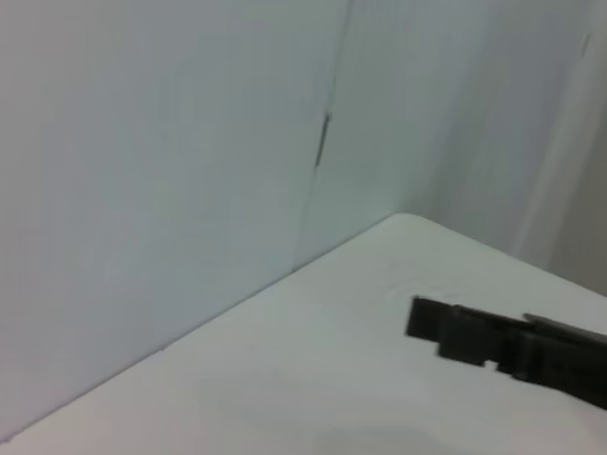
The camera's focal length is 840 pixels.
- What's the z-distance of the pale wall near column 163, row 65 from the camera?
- Around 464 mm
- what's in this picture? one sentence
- A mostly empty white surface with pale panels or walls behind it, and a black gripper reaching in from the right.
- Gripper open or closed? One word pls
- Closed
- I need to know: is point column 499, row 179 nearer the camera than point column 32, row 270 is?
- No
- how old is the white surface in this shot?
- The photo can't tell us how old the white surface is.
